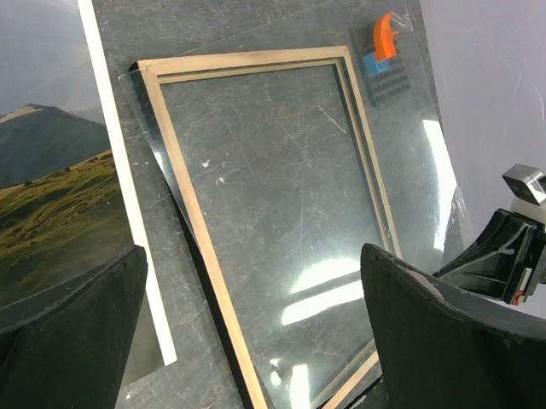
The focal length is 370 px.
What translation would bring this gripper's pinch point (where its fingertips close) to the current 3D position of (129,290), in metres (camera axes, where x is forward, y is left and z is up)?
(-0.025, 0.041, -0.010)

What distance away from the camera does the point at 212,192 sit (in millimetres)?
389

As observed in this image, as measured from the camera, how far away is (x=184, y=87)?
37.8 centimetres

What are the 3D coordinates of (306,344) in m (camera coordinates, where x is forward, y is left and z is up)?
(0.463, -0.041, -0.176)

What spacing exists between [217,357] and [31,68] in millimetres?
311

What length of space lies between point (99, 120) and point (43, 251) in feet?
0.388

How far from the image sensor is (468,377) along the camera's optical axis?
0.074 metres

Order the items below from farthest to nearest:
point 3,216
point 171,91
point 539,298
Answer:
point 539,298, point 171,91, point 3,216

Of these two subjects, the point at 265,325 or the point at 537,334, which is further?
the point at 265,325

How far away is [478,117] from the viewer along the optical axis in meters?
0.777

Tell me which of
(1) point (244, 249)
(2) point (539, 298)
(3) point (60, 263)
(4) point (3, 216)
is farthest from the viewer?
(2) point (539, 298)

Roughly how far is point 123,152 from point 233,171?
0.125 metres

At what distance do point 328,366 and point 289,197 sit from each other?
23.0cm

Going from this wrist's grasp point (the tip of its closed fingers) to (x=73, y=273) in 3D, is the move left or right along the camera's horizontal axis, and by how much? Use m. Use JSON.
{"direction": "left", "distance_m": 0.152}

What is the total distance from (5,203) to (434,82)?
2.606 feet

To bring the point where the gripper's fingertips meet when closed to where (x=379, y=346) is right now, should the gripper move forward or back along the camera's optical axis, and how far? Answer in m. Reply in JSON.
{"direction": "back", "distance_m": 0.022}

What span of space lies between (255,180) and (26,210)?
0.766 ft

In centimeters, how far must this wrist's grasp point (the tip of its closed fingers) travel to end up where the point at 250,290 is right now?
27.3

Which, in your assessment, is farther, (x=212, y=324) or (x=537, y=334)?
(x=212, y=324)

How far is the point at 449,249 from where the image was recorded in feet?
2.496

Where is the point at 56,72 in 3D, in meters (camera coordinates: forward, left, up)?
(0.293, 0.177, 0.109)

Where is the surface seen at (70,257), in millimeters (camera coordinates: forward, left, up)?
(288, 163, -43)

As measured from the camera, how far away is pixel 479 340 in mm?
71

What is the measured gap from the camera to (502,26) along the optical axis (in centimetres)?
72.1

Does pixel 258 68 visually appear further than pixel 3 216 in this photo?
Yes

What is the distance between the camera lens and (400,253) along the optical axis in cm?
62.3

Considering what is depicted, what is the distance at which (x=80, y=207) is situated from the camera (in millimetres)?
296
